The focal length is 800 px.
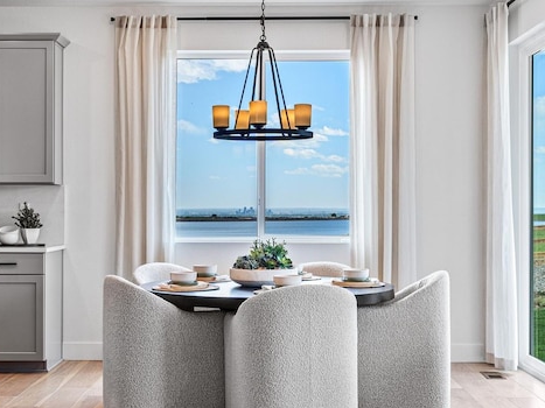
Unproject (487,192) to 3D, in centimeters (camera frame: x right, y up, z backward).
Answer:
(159, 8, -595)

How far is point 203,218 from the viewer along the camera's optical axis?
6246 millimetres

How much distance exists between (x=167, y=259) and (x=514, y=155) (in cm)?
266

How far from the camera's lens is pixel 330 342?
373cm

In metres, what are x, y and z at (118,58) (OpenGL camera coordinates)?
(-1.16, 1.10, -6.00)

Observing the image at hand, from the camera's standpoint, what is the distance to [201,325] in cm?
414

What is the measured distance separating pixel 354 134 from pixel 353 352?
8.32ft

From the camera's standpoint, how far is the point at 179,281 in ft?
14.2

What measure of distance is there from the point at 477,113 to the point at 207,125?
2.09 m

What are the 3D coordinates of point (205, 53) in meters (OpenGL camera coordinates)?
(-0.51, 1.17, -6.17)

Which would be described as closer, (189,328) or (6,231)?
(189,328)

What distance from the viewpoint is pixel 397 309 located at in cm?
431

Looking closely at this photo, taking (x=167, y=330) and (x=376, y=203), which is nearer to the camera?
(x=167, y=330)

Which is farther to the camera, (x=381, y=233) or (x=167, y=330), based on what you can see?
(x=381, y=233)

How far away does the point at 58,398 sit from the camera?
480 centimetres

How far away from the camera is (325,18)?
611cm

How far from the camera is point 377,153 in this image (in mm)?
5991

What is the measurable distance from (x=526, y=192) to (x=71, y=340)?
3579 mm

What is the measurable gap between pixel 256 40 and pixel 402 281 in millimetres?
2129

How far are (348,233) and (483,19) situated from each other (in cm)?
192

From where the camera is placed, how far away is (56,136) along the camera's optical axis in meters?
5.90
